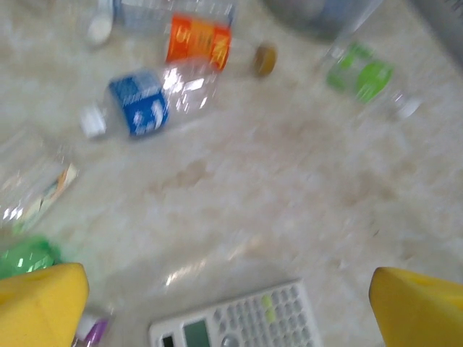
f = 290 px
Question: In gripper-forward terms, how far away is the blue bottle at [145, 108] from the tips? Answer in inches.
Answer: 9.0

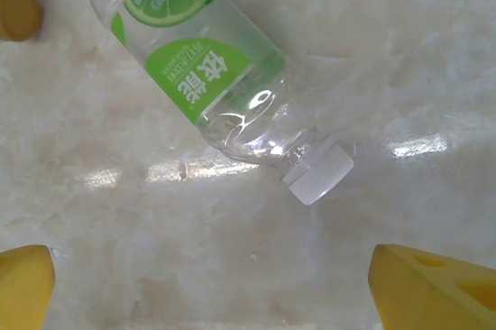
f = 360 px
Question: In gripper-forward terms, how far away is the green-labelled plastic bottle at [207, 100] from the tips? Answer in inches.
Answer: 3.4

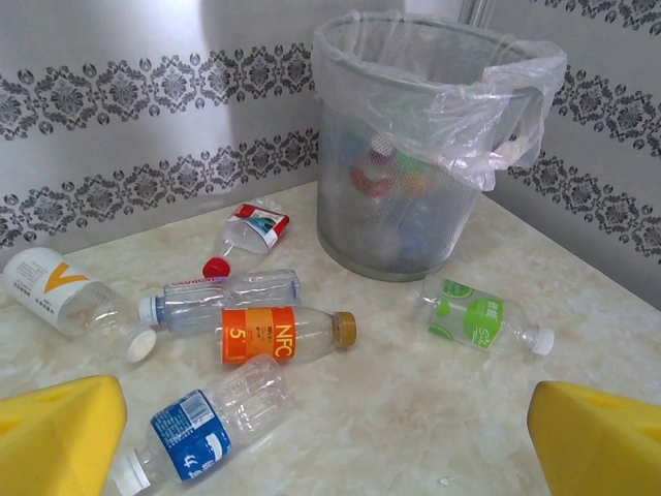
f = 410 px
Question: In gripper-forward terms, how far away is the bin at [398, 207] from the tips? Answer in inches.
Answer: 15.3

